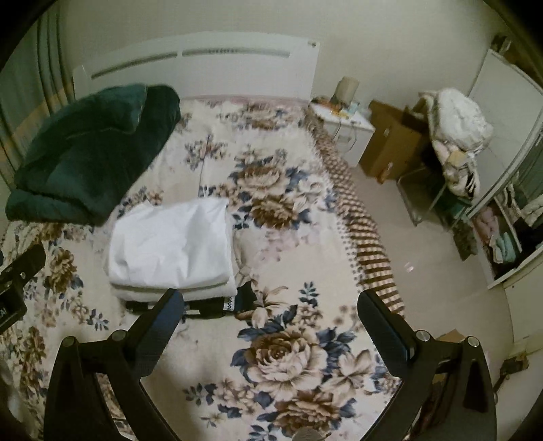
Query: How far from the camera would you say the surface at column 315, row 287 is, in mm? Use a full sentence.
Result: The distance from the camera to the surface at column 315, row 287 is 531 millimeters.
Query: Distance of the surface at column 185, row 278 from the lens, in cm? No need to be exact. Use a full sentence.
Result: The range from the camera to the surface at column 185, row 278 is 32 centimeters.
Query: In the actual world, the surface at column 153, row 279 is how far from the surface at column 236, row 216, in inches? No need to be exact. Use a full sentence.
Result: The actual distance between the surface at column 153, row 279 and the surface at column 236, row 216 is close to 14 inches.
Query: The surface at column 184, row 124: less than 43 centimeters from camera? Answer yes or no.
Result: no
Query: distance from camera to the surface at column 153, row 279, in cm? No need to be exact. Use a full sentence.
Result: The surface at column 153, row 279 sits 30 centimeters from the camera.
